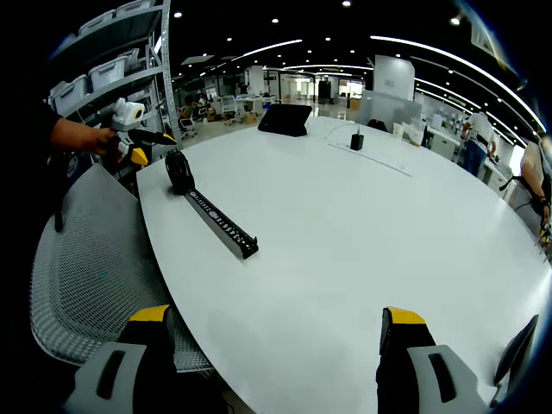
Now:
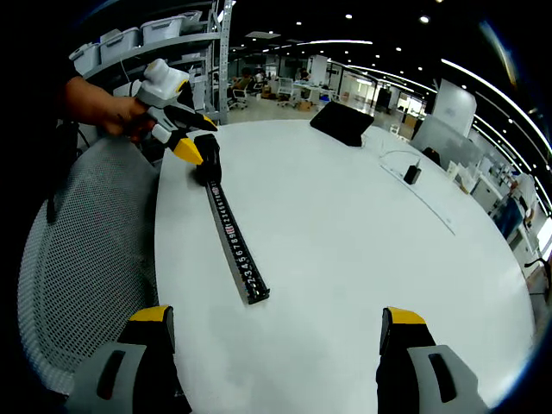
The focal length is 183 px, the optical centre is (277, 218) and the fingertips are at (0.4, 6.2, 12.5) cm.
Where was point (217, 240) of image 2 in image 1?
[207, 228]
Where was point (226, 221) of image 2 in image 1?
[208, 209]
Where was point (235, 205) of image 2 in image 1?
[213, 200]
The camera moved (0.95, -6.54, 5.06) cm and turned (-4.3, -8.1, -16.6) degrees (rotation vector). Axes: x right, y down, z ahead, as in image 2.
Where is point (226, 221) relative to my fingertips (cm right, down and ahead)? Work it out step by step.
Same point in image 1: (208, 209)
Lens distortion: small
Corrected for the turn = (208, 209) rotated by (4.3, 8.1, 16.6) degrees = (243, 181)
Parallax in y = 181 - 221 = -40 px
Pixels from centre = 181 - 218 = -37 px
Depth = (focal length * move down - pixels from centre * move ahead) / parallax = (183 * (-6.54) - (-37) * 5.06) / (-40) = (-1196.82 - (-187.22)) / (-40) = -1009.6 / (-40) = 25.2 cm
Right of the camera ≈ -7.3 cm
Down from the camera ≈ 0.4 cm
Offset = (right, down, depth) - fingertips = (-7.3, 0.4, 25.2) - (0.4, 6.2, 12.5) = (-7.7, -5.8, 12.7) cm
Between the fingers? no
